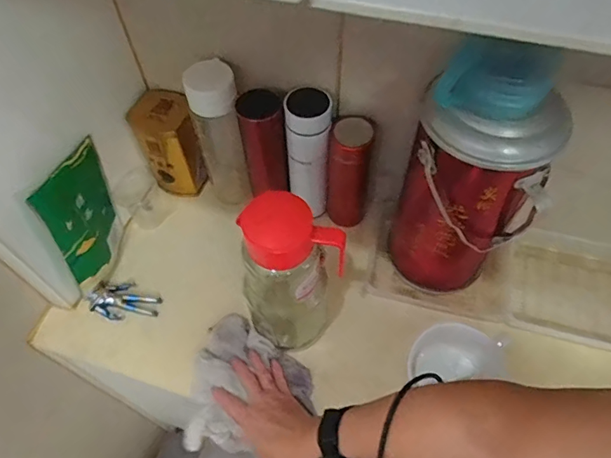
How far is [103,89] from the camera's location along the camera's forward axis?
26.33 inches

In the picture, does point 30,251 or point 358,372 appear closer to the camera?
point 30,251

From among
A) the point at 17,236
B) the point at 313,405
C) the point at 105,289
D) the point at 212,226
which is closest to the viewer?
the point at 17,236

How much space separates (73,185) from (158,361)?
274mm

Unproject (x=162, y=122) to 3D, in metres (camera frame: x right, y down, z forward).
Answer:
(-0.218, -0.164, 0.708)

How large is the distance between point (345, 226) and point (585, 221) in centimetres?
36.5

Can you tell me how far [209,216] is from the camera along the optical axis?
0.802m

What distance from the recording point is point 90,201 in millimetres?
660

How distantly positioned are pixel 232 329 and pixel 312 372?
0.431ft

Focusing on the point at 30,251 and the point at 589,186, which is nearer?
the point at 30,251

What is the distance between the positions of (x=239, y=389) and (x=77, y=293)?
286 mm

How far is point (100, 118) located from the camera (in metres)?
0.675

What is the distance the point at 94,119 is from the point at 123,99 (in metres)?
0.067

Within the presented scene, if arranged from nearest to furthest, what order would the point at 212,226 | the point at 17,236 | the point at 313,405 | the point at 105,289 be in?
the point at 17,236 → the point at 313,405 → the point at 105,289 → the point at 212,226

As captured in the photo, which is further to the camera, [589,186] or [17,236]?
[589,186]

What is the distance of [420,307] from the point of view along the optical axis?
2.234 feet

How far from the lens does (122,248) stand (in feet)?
2.550

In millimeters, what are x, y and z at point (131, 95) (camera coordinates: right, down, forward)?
(-270, -208, 720)

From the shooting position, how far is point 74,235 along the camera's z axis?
2.060ft

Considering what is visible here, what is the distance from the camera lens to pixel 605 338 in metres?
0.669

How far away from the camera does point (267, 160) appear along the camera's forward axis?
722 mm

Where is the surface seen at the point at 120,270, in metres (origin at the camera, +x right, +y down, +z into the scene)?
(-0.301, 0.068, 0.753)

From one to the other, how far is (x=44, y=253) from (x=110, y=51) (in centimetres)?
29.7
